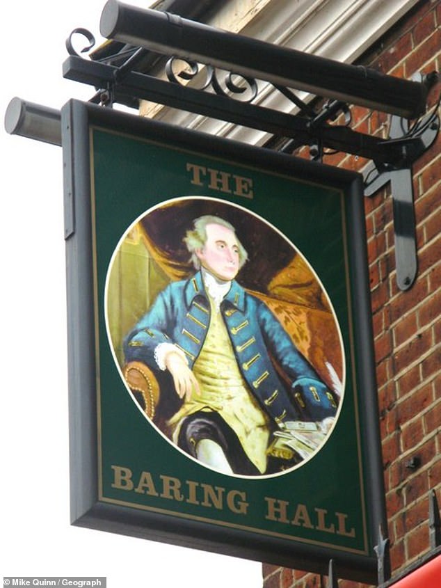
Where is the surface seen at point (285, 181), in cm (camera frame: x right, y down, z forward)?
(23, -39, 892)

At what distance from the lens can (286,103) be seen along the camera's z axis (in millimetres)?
10697

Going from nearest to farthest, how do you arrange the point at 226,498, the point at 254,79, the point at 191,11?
the point at 226,498
the point at 254,79
the point at 191,11

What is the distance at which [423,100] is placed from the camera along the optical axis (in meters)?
9.22

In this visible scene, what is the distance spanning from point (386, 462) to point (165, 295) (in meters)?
1.33

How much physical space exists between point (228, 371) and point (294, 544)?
633 mm

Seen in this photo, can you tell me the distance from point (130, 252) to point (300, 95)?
2.59 m

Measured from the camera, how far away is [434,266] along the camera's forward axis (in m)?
9.19

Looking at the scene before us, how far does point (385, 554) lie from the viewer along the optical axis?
707 cm

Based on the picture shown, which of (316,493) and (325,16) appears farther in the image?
(325,16)

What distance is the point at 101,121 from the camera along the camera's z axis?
27.8 ft

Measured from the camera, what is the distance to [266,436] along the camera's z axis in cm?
814

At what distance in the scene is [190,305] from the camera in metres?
8.32

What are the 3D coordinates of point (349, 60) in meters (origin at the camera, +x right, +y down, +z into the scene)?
(0.52, -0.94, 10.35)

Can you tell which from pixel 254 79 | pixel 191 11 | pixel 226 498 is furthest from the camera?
pixel 191 11

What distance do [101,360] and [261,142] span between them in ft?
10.9

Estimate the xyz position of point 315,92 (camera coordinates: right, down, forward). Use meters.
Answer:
(0.33, -0.71, 9.04)

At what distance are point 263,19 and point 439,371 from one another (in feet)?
8.03

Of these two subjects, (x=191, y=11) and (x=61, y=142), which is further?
(x=191, y=11)

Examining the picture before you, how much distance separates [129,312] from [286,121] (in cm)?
147

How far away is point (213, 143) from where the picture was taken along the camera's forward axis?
876 centimetres

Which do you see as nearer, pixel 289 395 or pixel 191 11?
pixel 289 395

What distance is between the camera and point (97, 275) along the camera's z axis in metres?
8.06
